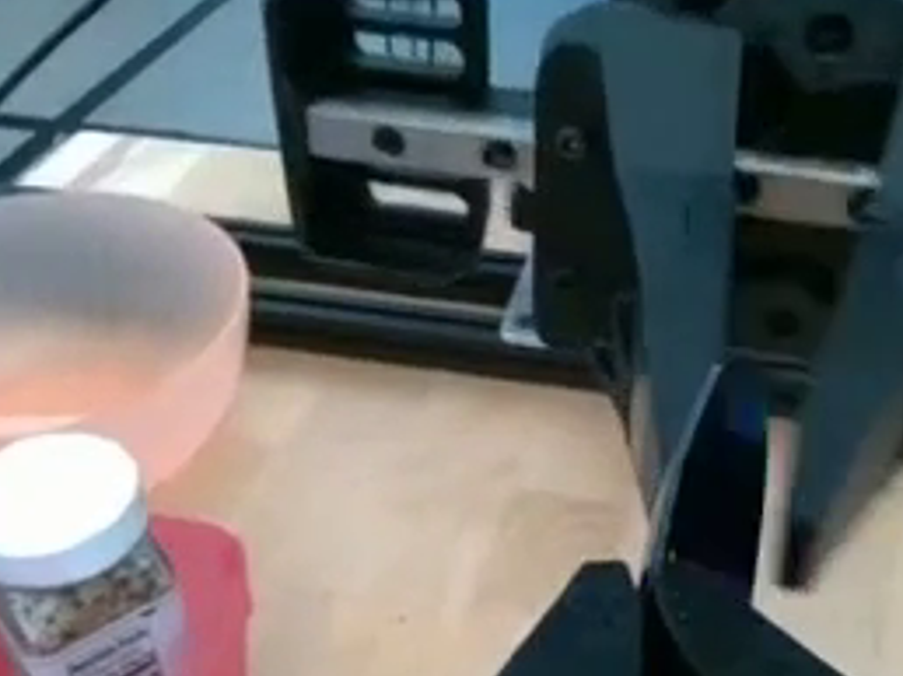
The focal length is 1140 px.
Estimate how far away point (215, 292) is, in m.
0.45
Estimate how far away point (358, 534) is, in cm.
42.4
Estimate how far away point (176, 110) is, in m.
2.66
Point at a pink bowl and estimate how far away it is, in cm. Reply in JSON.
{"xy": [40, 313], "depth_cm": 48.6}
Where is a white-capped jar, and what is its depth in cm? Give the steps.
Location: (47, 509)
Opposite edges: (7, 647), (173, 574)
Size in pixels = √((173 - 7)² + (647 - 574)²) = 181 px
True size ≈ 4.4 cm
Distance = focal length × true size / size in pixels = 1140 × 4.4 / 181 = 27.7 cm
